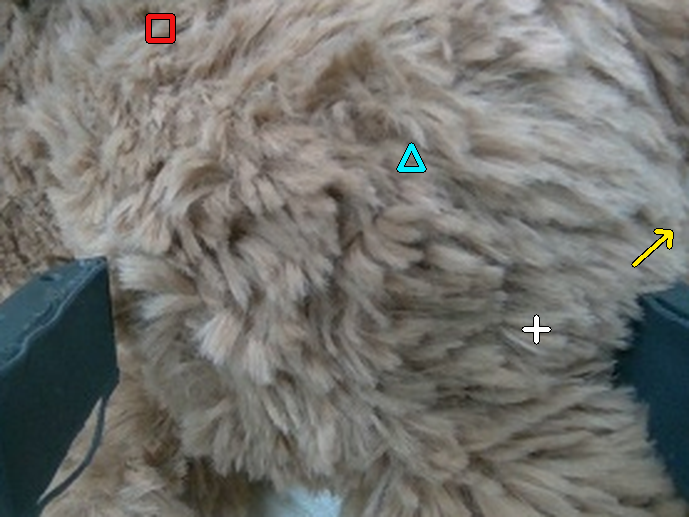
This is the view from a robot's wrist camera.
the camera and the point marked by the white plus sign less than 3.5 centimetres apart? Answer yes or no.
no
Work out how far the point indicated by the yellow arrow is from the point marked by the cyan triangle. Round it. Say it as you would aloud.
four centimetres
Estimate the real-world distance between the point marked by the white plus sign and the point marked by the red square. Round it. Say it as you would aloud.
eight centimetres
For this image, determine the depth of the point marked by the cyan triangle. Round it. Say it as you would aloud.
eight centimetres
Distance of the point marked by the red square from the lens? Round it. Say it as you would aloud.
nine centimetres
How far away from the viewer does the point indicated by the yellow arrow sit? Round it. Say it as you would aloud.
eight centimetres
